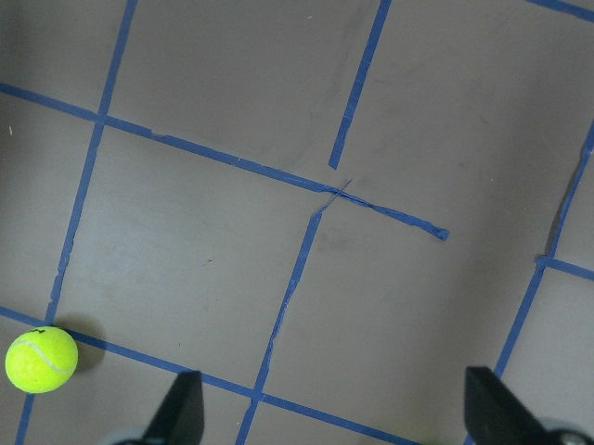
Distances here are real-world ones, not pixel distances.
Operator: How far is the point at x=101, y=196 located from the point at x=557, y=153?
Robot: 47.6 centimeters
Operator: Checking: how far is the point at x=274, y=344 from the point at x=431, y=267?
Robot: 18.9 centimeters
Operator: From this vantage point, how far off is the point at x=197, y=171?
Robot: 45.1 centimeters
